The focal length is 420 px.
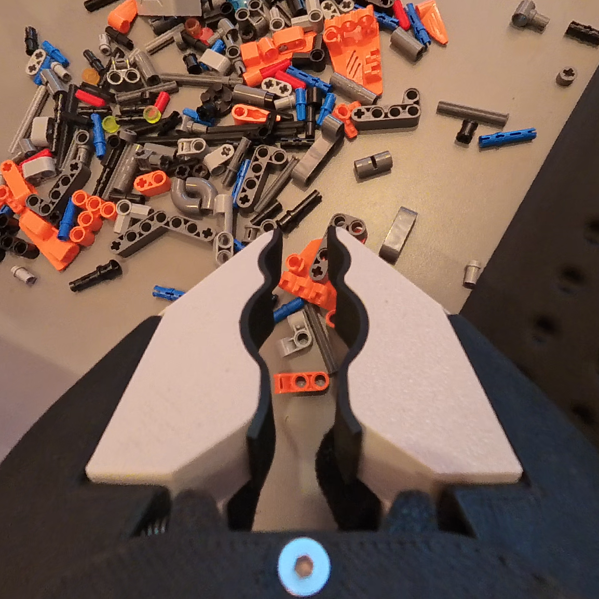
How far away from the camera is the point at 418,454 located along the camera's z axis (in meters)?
0.067

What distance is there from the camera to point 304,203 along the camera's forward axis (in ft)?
0.607

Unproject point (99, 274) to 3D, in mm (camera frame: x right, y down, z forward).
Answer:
(-91, -12, 192)

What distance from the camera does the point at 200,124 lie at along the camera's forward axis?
197 mm

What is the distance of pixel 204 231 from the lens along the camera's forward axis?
18.8 cm

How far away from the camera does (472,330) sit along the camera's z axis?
0.090 meters

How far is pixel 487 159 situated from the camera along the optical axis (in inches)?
7.22

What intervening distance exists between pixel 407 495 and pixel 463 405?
2.1 centimetres

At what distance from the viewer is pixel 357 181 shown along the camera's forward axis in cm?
18.9

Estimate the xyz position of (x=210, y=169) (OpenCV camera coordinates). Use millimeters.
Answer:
(-41, -61, 192)

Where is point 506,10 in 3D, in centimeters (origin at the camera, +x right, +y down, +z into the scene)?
(10.0, -14.0, 19.2)

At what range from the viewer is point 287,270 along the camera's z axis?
0.604 ft

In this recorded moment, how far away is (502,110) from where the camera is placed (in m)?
0.186
